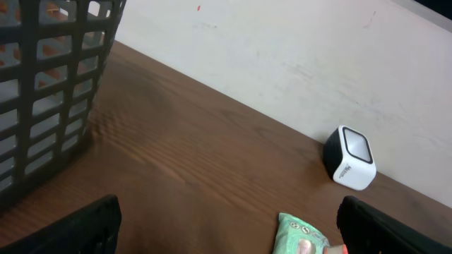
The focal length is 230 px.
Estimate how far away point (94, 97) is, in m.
0.221
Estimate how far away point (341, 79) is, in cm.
54.7
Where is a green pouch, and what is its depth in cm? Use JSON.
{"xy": [300, 240], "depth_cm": 28.4}
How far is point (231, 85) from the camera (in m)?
0.602
